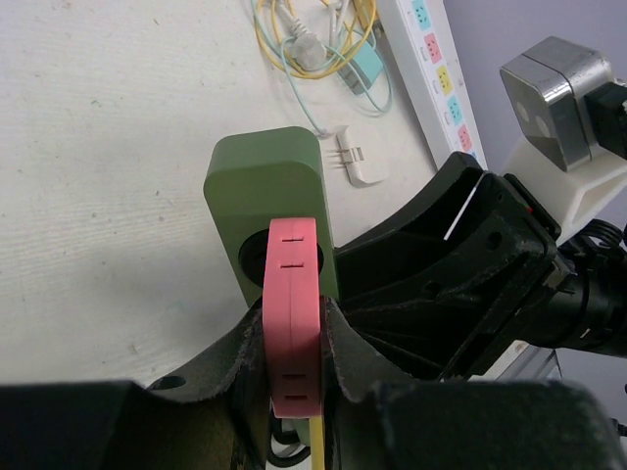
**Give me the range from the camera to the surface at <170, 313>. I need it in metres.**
0.260 metres

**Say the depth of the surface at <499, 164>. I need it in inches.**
26.5 inches

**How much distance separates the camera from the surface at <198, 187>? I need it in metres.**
0.290 metres

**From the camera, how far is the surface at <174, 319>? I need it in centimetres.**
26.1 centimetres

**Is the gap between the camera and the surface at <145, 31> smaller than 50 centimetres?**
yes

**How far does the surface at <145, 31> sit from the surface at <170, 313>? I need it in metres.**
0.211 metres

